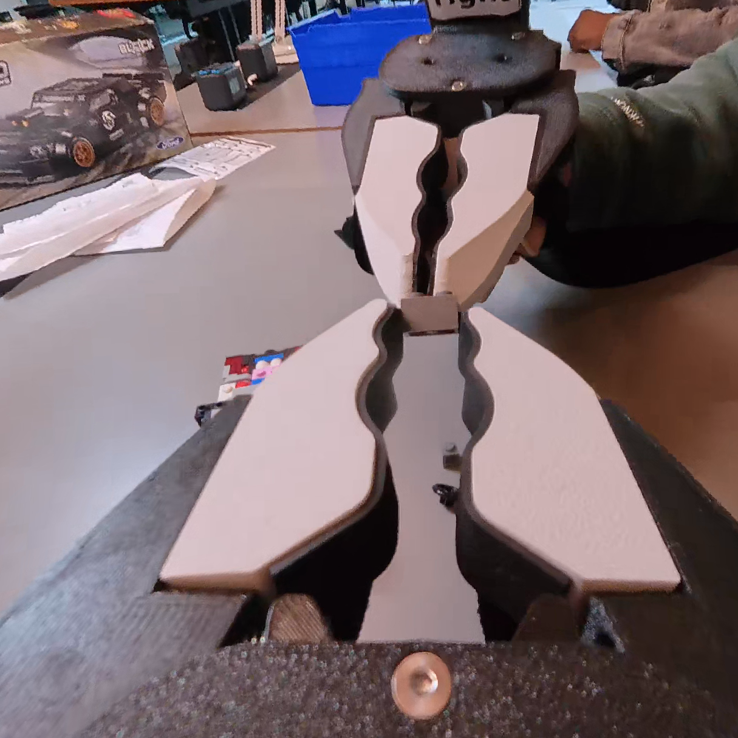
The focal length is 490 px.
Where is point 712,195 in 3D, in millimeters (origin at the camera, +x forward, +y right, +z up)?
(292, 228, 114)

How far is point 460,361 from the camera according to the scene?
0.117 metres

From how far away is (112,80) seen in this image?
1.820ft

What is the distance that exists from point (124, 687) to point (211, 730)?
0.044ft

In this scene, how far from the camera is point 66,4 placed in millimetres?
2841

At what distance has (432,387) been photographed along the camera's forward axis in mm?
273

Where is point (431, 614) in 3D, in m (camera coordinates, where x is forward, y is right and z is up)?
(0.186, 0.025, -0.092)

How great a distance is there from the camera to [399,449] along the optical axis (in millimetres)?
245

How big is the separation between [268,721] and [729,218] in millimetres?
393

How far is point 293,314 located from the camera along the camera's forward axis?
1.135 ft

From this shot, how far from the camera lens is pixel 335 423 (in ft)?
0.291

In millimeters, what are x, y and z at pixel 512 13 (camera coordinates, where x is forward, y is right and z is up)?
(197, 62, 152)

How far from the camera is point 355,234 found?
0.385 meters

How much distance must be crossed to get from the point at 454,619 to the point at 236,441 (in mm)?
137

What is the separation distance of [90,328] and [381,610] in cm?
29.1

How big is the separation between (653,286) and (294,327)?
0.245 metres

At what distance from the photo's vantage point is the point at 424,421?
0.255m
